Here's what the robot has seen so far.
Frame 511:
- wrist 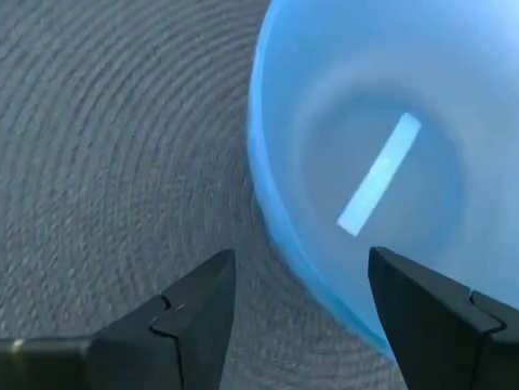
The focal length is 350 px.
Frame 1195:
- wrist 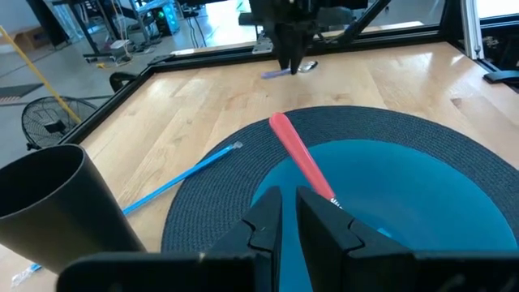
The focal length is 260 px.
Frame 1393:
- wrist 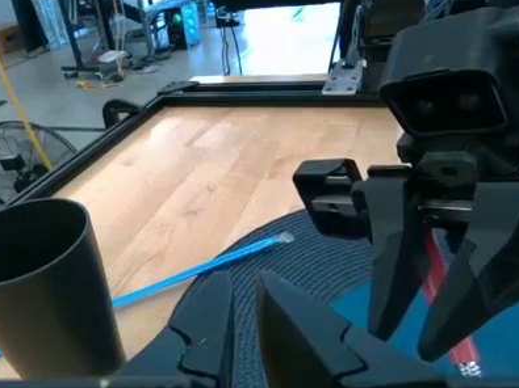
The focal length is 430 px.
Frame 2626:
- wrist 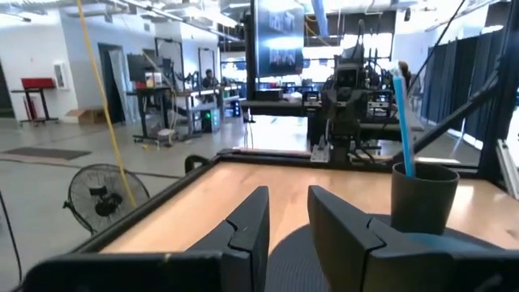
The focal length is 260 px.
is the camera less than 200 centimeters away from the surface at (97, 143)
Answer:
no
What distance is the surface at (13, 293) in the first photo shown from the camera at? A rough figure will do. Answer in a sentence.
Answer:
Measured from the camera, the surface at (13, 293) in the first photo shown is 13 centimeters away.
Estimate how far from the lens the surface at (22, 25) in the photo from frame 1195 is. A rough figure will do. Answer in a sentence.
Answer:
The range from the camera to the surface at (22, 25) in the photo from frame 1195 is 505 centimeters.
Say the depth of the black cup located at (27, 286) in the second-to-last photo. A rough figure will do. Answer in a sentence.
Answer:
From where the picture was taken, the black cup located at (27, 286) in the second-to-last photo is about 18 centimeters away.
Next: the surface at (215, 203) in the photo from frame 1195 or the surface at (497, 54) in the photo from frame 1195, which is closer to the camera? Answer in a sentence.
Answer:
Of the surface at (497, 54) in the photo from frame 1195 and the surface at (215, 203) in the photo from frame 1195, the one nearer the lens is the surface at (215, 203) in the photo from frame 1195.
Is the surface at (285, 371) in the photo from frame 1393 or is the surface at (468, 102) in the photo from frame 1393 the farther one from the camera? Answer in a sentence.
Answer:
Checking the surface at (285, 371) in the photo from frame 1393 against the surface at (468, 102) in the photo from frame 1393, the farther from the camera turns out to be the surface at (468, 102) in the photo from frame 1393.
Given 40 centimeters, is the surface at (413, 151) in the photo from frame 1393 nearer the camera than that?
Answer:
yes
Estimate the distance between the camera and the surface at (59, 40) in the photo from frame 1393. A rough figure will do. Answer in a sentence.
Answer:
Measured from the camera, the surface at (59, 40) in the photo from frame 1393 is 559 centimeters away.
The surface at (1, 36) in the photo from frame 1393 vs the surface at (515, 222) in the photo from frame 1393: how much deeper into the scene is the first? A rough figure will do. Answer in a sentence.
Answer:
The difference in camera distance, the surface at (1, 36) in the photo from frame 1393 minus the surface at (515, 222) in the photo from frame 1393, is 544 centimeters.
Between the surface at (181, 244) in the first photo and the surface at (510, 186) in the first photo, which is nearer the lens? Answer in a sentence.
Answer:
Between the surface at (510, 186) in the first photo and the surface at (181, 244) in the first photo, the one closer to the camera is the surface at (181, 244) in the first photo.
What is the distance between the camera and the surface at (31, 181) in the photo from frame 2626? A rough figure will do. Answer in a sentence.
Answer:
From the lens, the surface at (31, 181) in the photo from frame 2626 is about 306 centimeters away.
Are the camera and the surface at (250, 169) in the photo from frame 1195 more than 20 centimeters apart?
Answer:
yes
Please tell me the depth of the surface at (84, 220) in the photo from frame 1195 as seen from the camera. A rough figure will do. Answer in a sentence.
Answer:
The range from the camera to the surface at (84, 220) in the photo from frame 1195 is 19 centimeters.
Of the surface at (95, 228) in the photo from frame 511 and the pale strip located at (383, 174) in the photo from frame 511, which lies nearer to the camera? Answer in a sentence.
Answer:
Between the surface at (95, 228) in the photo from frame 511 and the pale strip located at (383, 174) in the photo from frame 511, the one that comes first in depth is the surface at (95, 228) in the photo from frame 511.
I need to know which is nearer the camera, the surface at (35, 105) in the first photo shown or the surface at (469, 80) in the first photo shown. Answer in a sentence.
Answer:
Of the surface at (35, 105) in the first photo shown and the surface at (469, 80) in the first photo shown, the camera is closer to the surface at (35, 105) in the first photo shown.
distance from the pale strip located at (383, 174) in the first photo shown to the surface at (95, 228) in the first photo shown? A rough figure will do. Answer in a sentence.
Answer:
Taking depth into account, the pale strip located at (383, 174) in the first photo shown and the surface at (95, 228) in the first photo shown are 13 centimeters apart.
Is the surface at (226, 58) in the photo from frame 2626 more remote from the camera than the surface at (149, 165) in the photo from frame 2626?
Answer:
yes
